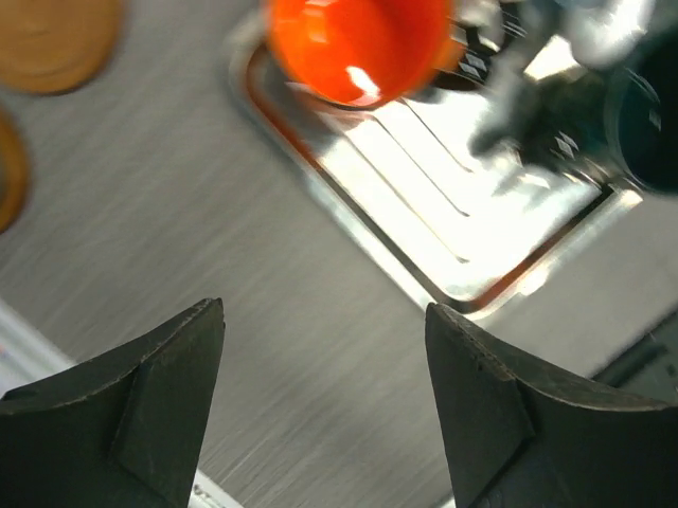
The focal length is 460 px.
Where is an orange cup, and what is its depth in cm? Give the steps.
Pixel: (362, 50)
Edge pixels: (275, 54), (461, 54)
Size in pixels = 461 - 275 = 186 px
True size ~ 9.8 cm
Distance from the camera = focal length * true size / size in pixels = 460 * 9.8 / 186 = 24.2 cm
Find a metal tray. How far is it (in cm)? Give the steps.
Pixel: (466, 222)
Edge pixels: (226, 53), (557, 268)
Size in pixels = sqrt((557 - 226)**2 + (268 - 53)**2) = 395 px
True size ~ 27.5 cm
Distance from the camera = focal length * true size / size in pixels = 460 * 27.5 / 395 = 32.0 cm
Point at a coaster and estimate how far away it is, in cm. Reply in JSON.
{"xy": [38, 42], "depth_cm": 28.7}
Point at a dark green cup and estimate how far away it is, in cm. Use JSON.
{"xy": [656, 126], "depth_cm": 29.7}
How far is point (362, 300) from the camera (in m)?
0.335
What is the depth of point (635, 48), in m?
0.225
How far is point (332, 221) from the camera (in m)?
0.322
